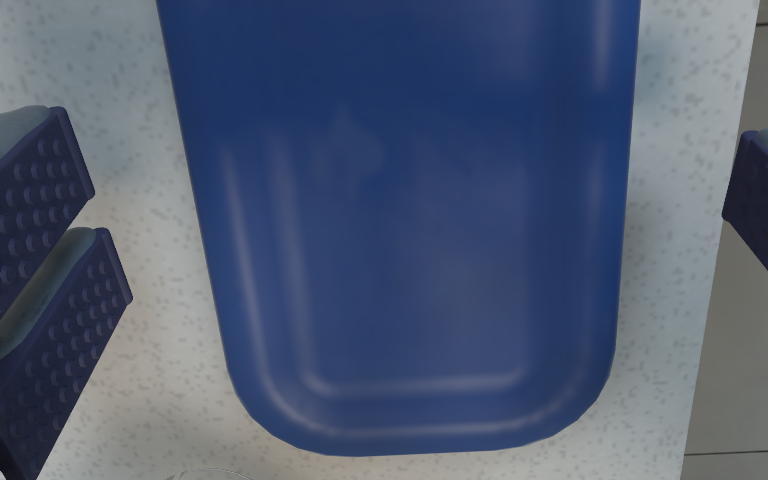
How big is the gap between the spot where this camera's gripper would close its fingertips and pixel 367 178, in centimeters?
2.5

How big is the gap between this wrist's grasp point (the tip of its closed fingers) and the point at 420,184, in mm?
24

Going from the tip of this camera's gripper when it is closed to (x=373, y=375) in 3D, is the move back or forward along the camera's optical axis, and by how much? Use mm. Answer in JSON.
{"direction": "forward", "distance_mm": 44}

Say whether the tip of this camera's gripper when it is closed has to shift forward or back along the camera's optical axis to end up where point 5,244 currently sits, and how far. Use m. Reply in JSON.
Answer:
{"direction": "back", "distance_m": 0.029}

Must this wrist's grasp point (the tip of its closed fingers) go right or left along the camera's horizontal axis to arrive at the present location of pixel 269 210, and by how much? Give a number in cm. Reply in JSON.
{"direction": "left", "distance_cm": 3.2}

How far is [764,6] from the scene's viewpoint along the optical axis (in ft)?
3.346

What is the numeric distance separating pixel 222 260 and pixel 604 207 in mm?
88

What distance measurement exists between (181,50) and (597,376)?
123 millimetres

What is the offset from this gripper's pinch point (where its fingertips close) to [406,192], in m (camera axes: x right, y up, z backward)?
(0.000, 0.001, -0.024)

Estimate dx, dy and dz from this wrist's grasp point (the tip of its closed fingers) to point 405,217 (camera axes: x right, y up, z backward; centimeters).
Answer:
(0.0, -0.4, -2.7)

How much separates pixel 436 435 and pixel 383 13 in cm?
10.6

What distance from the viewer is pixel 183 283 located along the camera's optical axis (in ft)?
0.622

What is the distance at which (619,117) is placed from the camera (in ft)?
0.475

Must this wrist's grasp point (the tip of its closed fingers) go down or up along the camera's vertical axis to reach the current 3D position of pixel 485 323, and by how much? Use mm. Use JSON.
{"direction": "down", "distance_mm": 30}

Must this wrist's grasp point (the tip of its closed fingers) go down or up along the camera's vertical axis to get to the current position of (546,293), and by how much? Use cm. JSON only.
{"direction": "down", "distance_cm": 2.2}

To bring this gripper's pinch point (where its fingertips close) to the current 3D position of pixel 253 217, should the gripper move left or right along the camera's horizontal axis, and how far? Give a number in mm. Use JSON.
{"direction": "left", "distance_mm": 35}

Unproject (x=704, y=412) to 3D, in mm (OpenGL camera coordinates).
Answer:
(641, -345, -1371)

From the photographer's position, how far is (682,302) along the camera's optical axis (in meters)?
0.191

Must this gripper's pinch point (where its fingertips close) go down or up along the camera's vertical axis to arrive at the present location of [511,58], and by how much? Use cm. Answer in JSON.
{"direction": "up", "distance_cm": 2.9}

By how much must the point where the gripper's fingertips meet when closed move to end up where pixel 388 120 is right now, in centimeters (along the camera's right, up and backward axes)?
(-0.4, 1.7, -1.8)
